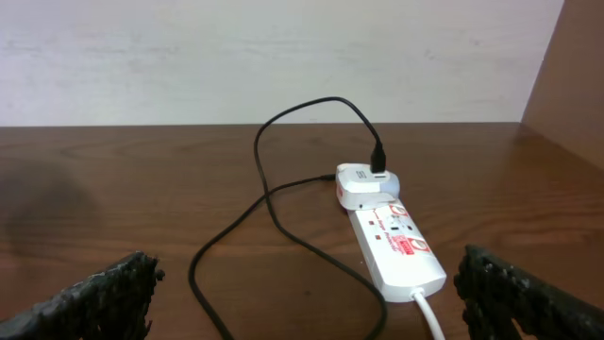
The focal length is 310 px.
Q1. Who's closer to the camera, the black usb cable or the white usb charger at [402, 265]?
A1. white usb charger

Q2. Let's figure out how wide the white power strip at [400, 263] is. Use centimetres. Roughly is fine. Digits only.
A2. 7

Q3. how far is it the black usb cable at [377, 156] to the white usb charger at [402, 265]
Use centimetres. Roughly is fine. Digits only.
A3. 12

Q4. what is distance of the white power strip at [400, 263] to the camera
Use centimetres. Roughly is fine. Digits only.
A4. 29

